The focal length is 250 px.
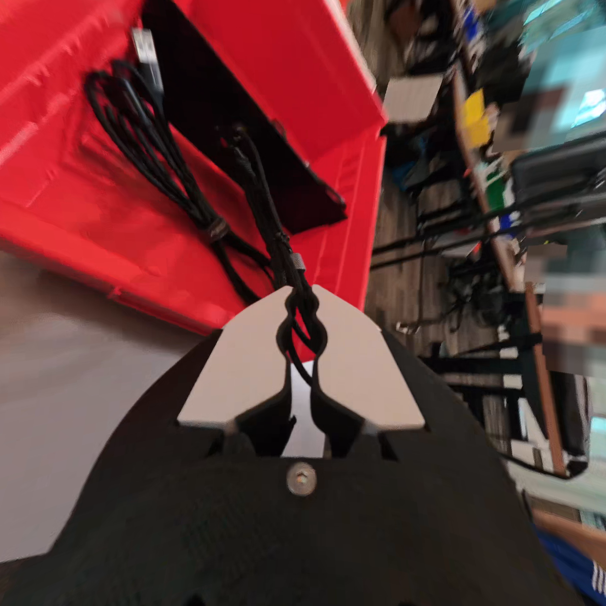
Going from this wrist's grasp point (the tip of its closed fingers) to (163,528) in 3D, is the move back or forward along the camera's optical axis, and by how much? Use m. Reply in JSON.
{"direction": "back", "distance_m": 0.102}

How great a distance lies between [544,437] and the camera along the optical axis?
3.126 ft

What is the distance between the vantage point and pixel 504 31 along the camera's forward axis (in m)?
3.622

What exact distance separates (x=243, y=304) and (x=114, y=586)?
0.212 m

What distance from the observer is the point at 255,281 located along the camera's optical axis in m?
0.257

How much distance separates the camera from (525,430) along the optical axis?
1813mm

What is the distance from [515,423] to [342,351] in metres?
2.500

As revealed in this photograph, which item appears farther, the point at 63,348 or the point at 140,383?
the point at 140,383

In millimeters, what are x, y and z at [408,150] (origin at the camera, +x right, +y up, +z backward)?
(940, 1356, -2264)

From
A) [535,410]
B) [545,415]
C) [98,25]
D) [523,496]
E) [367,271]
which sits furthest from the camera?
[523,496]

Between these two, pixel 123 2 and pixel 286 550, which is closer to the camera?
pixel 286 550

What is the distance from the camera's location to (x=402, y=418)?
0.066m

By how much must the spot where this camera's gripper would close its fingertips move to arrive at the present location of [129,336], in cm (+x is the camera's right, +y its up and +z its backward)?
(-11.9, -3.0, -3.0)

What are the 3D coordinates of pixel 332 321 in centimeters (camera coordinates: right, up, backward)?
(1.2, -0.7, -10.1)

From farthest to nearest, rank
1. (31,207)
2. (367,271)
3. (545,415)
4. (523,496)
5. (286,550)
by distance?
(523,496) → (545,415) → (367,271) → (31,207) → (286,550)

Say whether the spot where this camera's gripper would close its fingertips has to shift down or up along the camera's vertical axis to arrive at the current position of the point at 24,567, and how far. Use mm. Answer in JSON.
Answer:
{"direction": "down", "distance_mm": 142}

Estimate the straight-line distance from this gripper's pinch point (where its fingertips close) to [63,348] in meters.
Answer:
0.146

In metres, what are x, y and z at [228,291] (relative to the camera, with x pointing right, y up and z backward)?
(-0.068, 0.011, -0.233)

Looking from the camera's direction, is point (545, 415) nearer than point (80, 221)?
No

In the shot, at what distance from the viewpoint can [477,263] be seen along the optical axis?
11.143ft

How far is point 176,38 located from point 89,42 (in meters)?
0.058

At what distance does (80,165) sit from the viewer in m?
0.164

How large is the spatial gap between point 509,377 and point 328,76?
4.454m

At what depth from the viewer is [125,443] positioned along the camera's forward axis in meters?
0.060

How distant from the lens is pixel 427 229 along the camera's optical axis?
2.960m

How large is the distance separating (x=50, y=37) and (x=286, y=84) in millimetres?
243

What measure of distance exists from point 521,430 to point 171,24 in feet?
8.495
